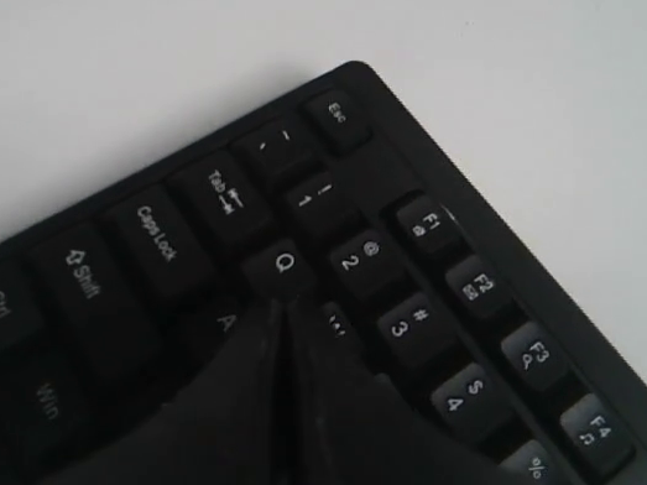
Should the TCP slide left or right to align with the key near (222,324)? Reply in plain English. left
